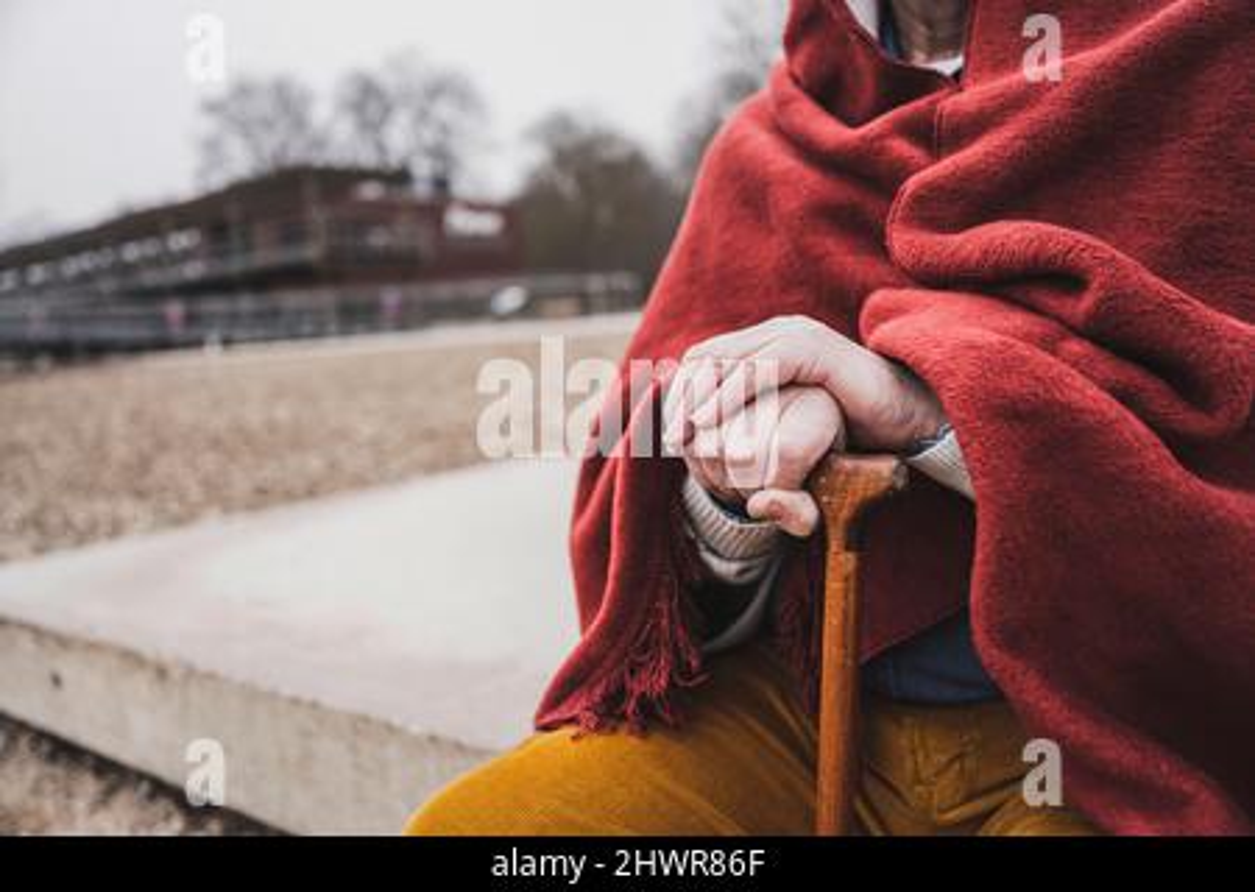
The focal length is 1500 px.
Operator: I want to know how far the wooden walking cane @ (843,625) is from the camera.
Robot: 988 millimetres
